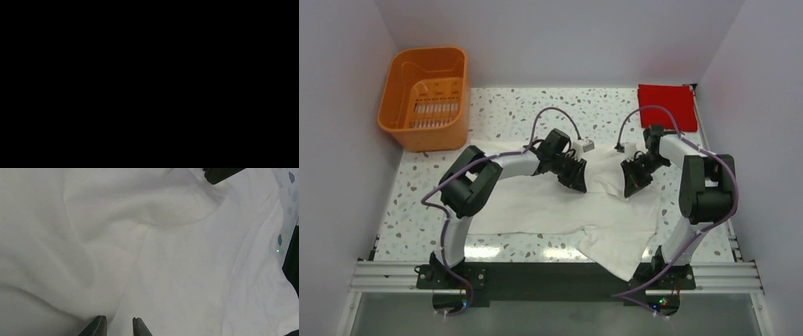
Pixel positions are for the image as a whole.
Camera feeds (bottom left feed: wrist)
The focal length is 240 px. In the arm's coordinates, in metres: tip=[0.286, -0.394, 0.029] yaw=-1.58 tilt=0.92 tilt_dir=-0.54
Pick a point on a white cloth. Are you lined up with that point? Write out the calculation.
White cloth: at (55, 225)
Going straight down, the gripper lands at: (105, 315)
Error right in the picture: about -0.035 m
Error up in the picture: about 0.058 m
Picture right, in the arm's axes = (cos(yaw), sin(yaw)) = (cos(-1.58), sin(-1.58)) = (-0.009, -1.000)
Picture up, in the arm's axes = (-sin(yaw), cos(yaw)) = (1.000, -0.009)
Move = error right * picture right + error up * picture up = -0.035 * (-0.009, -1.000) + 0.058 * (1.000, -0.009) = (0.058, 0.034) m
Goal = tip + move = (0.286, -0.394) + (0.058, 0.034) = (0.344, -0.360) m
Length of the move = sqrt(0.058^2 + 0.034^2) = 0.067 m
Lined up (within 0.02 m)? 0.067 >= 0.02, so no
